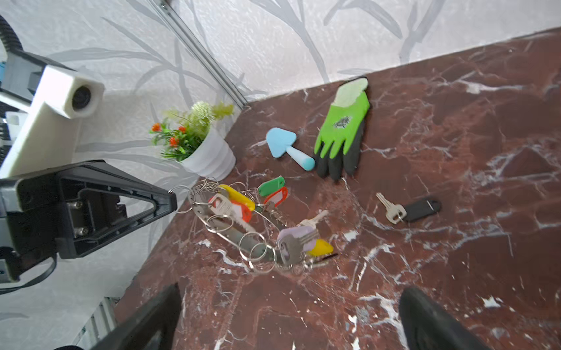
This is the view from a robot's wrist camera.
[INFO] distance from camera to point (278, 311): 336 mm
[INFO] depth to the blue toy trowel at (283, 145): 538 mm
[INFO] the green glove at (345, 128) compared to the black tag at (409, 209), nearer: the black tag
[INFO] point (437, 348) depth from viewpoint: 71 mm
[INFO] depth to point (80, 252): 184 mm
